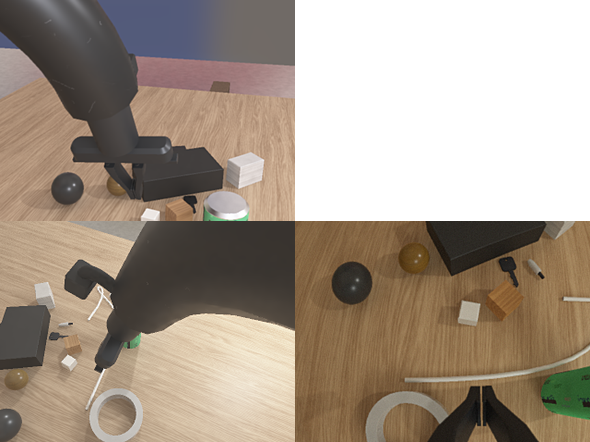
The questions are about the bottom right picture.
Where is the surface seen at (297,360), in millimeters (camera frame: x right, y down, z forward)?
(-215, 49, 288)

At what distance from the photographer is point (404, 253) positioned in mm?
271

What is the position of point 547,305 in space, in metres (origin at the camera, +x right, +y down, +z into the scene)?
(0.142, -0.034, 0.282)

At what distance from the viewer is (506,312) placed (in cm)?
25.2

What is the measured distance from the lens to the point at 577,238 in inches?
12.06

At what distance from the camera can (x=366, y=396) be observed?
271 millimetres

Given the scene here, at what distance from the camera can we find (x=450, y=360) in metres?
0.275

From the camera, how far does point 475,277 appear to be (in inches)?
11.80

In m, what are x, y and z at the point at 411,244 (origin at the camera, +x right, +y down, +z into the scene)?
(-0.042, -0.111, 0.274)

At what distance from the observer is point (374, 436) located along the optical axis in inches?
9.26

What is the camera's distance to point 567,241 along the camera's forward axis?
1.004 ft

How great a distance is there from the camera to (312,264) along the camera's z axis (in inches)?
12.89
